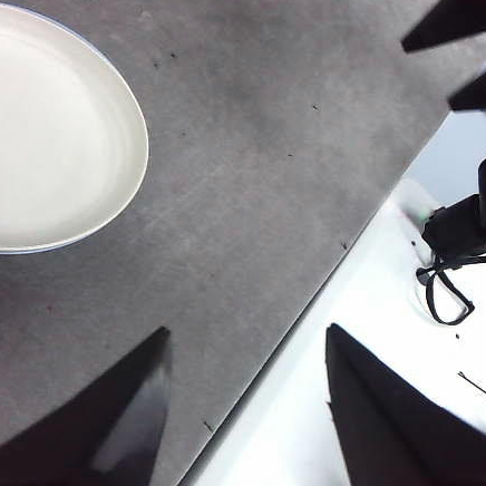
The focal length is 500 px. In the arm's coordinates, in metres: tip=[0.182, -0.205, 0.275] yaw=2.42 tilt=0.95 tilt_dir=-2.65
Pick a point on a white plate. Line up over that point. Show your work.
White plate: pixel (17, 135)
Where the gripper would land: (79, 441)
Gap right in the image ≈ -0.078 m
Gap up in the image ≈ 0.196 m
Image right, in the arm's axes = (cos(yaw), sin(yaw)) = (cos(2.42), sin(2.42)) = (-0.751, 0.661)
Image up, in the arm's axes = (-sin(yaw), cos(yaw)) = (-0.661, -0.751)
Move = gap right × image right + gap up × image up = -0.078 × (-0.751, 0.661) + 0.196 × (-0.661, -0.751) = (-0.071, -0.199) m
Goal = tip + move = (0.182, -0.205) + (-0.071, -0.199) = (0.111, -0.404) m
Distance to move = √((-0.071)² + (-0.199)²) = 0.211 m
Already lined up (within 0.02 m)? 0.211 ≥ 0.02, so no
